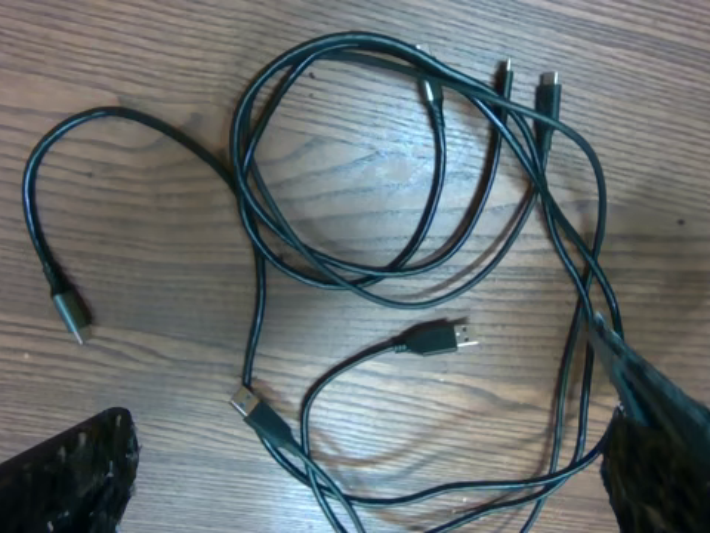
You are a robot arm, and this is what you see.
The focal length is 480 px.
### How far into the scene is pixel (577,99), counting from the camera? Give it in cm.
25.9

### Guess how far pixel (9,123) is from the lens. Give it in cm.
24.2

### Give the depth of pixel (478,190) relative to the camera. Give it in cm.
26.6

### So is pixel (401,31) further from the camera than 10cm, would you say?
Yes.

